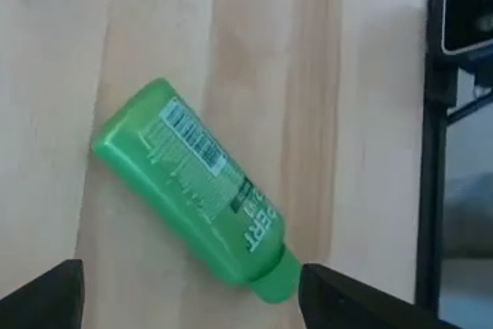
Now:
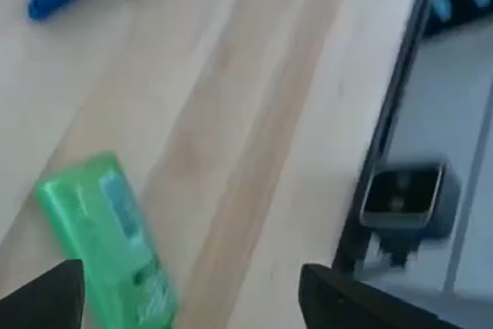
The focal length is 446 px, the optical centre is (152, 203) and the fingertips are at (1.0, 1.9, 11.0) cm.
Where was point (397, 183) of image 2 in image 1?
out of view
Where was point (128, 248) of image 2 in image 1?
[214, 177]
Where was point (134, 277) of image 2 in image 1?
[231, 205]
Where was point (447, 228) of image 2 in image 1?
out of view
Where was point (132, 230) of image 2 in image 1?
[212, 156]
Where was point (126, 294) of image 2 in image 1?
[227, 226]
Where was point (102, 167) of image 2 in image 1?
[156, 99]
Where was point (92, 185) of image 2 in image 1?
[153, 122]
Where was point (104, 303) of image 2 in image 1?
[208, 243]
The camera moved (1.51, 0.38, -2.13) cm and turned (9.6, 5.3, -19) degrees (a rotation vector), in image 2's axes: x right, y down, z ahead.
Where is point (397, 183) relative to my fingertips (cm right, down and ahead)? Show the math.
Same point in image 1: out of view, so can't triangulate
Estimated depth ≈ 26.9 cm
Right of the camera = (x − centre x) × depth ÷ focal length = (397 − 152) × 26.9 ÷ 446 = 14.8 cm
Down from the camera = (y − centre y) × depth ÷ focal length = (183 − 203) × 26.9 ÷ 446 = -1.2 cm
From the fingertips = (right, down, depth) − fingertips = (14.8, -1.2, 26.9) − (1.0, 1.9, 11.0) = (13.8, -3.1, 15.9) cm
Between the fingers? no
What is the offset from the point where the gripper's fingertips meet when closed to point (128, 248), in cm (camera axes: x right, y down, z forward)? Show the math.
Same point in image 1: (214, 177)
Lens distortion: small
With the camera's turn undone = (214, 177) rotated by (-9.6, -5.3, 19) degrees = (166, 265)
Disparity in x = 166 − 128 = 38 px
Pixels from centre = 166 − 152 = 14 px
Depth = (focal length × move right − pixels from centre × move ahead) ÷ disparity = (446 × 1.51 − 14 × (-2.13)) ÷ 38 = (673.46 − (-29.82)) ÷ 38 = 703.28 ÷ 38 = 18.5 cm
Right of the camera = (x − centre x) × depth ÷ focal length = (128 − 152) × 18.5 ÷ 446 = -1.0 cm
Down from the camera = (y − centre y) × depth ÷ focal length = (248 − 203) × 18.5 ÷ 446 = 1.9 cm
From the fingertips = (right, down, depth) − fingertips = (-1.0, 1.9, 18.5) − (1.0, 1.9, 11.0) = (-2.0, 0.0, 7.5) cm
Between the fingers? no
